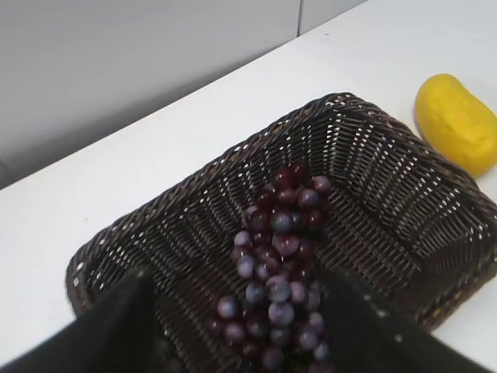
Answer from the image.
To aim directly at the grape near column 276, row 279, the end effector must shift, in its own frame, down.
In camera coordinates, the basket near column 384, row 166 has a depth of 36.1 centimetres.
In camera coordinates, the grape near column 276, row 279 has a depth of 33.5 centimetres.
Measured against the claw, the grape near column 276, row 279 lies right.
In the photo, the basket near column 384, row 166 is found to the right of the gripper.
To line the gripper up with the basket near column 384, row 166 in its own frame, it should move 13.0 centimetres to the right and 3.6 centimetres down.
